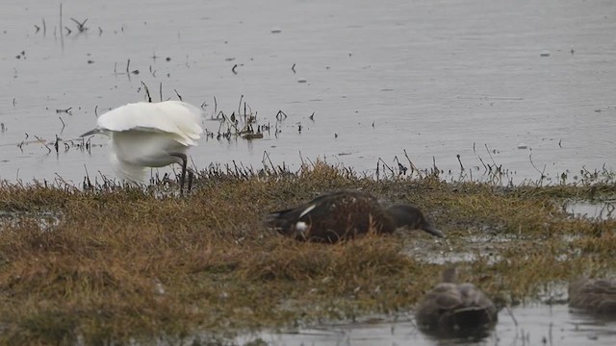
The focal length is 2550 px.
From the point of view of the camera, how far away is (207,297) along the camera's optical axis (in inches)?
607

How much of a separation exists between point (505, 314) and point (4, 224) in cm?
584

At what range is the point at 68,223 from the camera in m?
19.4

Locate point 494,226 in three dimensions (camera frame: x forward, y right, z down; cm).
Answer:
(1886, 138, 39)

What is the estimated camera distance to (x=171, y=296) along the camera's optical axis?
15258 millimetres

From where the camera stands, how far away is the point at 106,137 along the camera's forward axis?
3014cm

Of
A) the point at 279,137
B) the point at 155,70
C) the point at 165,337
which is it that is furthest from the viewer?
the point at 155,70

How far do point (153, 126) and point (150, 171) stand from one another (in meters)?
2.89

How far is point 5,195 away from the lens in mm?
21828

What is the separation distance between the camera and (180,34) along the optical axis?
43250mm

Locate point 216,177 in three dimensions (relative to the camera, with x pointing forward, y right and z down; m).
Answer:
(23.00, -0.83, 0.04)

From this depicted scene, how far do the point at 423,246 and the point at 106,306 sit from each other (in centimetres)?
400

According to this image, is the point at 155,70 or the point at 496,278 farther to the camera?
the point at 155,70

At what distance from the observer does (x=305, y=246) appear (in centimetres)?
1677

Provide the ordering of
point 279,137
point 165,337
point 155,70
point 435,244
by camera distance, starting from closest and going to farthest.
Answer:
point 165,337 → point 435,244 → point 279,137 → point 155,70

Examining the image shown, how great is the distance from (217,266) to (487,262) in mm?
1758

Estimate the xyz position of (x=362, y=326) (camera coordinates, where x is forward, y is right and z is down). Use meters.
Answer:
(14.39, 0.31, 0.87)

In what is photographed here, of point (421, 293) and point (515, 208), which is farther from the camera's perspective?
point (515, 208)

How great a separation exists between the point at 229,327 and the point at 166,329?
0.44 m

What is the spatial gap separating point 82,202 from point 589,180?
15.7 ft

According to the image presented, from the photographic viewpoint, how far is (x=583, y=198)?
69.6 ft

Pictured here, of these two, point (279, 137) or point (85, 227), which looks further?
point (279, 137)

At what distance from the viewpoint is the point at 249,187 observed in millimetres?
21437
